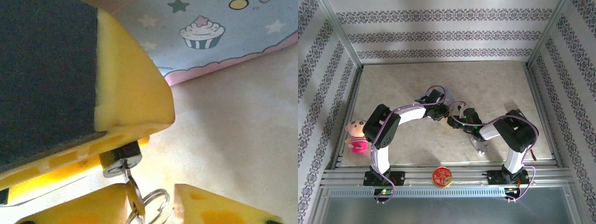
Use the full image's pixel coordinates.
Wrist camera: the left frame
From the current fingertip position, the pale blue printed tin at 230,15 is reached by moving 0.03m right, 0.06m up and 0.02m forward.
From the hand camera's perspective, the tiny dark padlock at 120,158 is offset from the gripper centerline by 0.02m up.
